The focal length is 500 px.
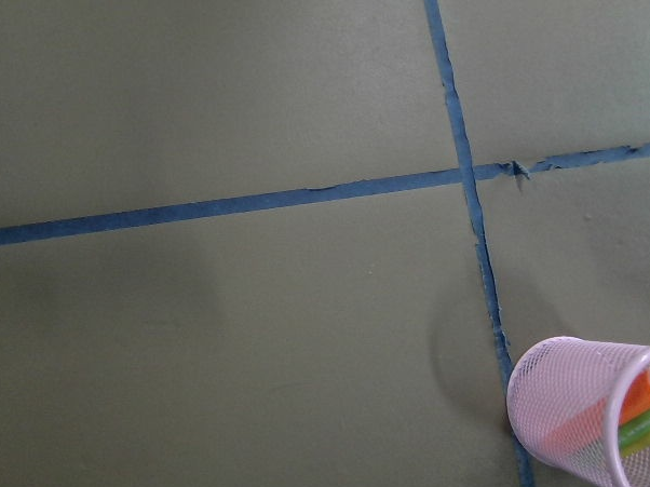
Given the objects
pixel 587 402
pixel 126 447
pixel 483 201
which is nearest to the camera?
pixel 587 402

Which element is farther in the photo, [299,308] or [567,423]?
[299,308]

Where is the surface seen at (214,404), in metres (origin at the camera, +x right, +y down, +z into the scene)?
(-0.065, 0.095, 0.295)

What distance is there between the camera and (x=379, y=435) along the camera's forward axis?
0.307m

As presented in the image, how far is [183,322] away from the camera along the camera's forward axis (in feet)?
0.982

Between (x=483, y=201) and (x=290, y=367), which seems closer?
(x=290, y=367)

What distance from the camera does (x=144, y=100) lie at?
0.314 metres

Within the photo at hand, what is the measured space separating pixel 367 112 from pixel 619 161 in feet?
0.602

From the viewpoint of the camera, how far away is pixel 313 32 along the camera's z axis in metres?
0.336

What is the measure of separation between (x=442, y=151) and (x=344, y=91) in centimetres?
7.6

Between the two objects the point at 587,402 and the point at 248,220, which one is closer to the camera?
the point at 587,402

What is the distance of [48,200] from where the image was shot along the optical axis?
29.7 centimetres

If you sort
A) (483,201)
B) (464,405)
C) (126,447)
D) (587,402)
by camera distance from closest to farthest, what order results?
(587,402) → (126,447) → (464,405) → (483,201)

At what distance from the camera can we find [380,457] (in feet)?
1.000

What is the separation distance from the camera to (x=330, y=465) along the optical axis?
0.985 feet

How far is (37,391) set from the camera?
0.928 feet

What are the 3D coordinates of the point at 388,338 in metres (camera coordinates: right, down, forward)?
(0.040, 0.060, 0.316)

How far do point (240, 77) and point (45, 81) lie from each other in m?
0.118

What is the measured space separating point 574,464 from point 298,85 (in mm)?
274

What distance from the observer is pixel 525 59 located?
1.168ft

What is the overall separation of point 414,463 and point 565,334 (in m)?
0.131

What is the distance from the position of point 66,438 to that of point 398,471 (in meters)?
0.195

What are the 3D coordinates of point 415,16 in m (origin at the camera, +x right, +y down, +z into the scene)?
(0.062, -0.157, 0.348)
